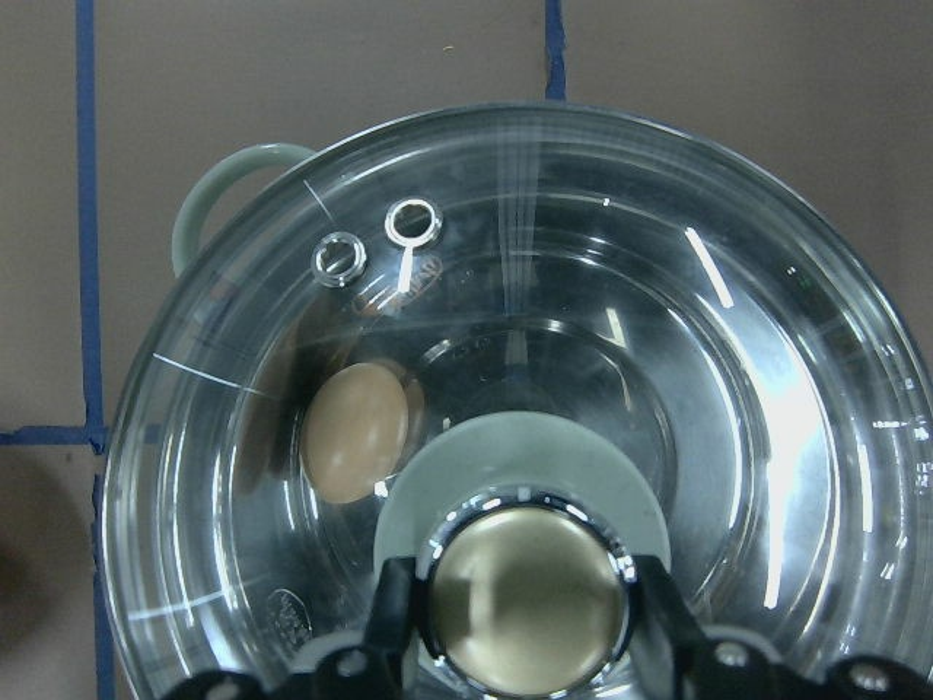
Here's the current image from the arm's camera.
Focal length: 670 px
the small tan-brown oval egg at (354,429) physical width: 4.0 cm
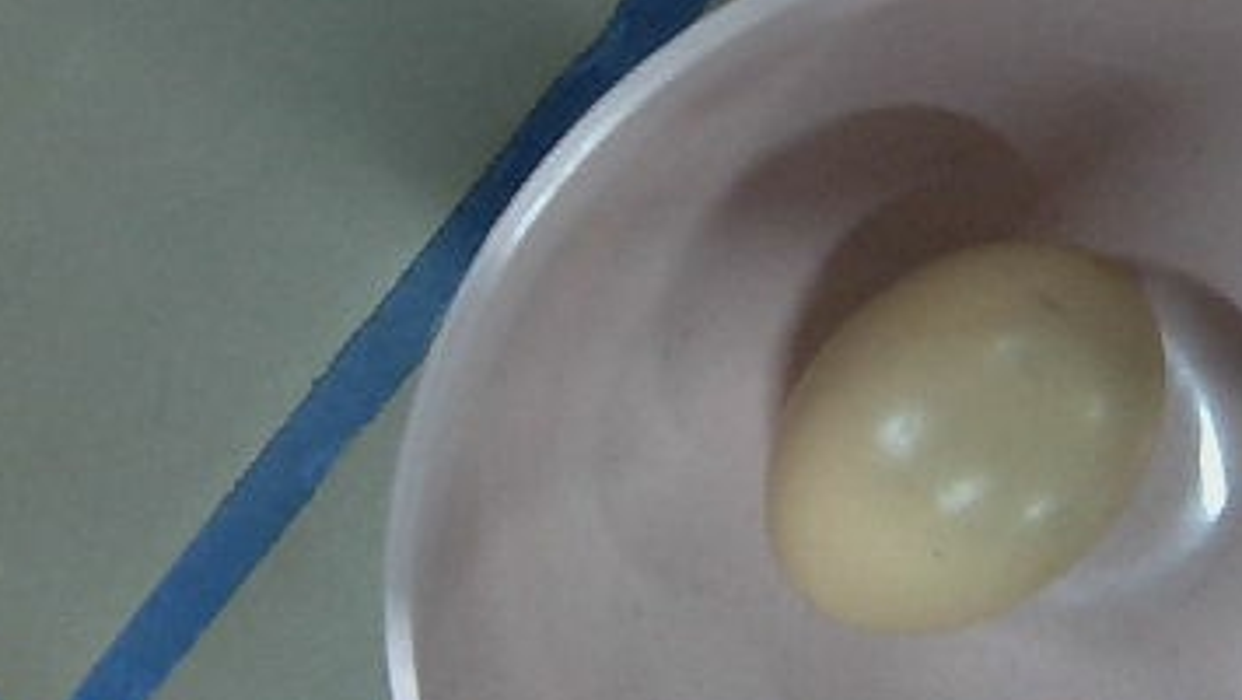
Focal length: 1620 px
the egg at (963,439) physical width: 5.5 cm
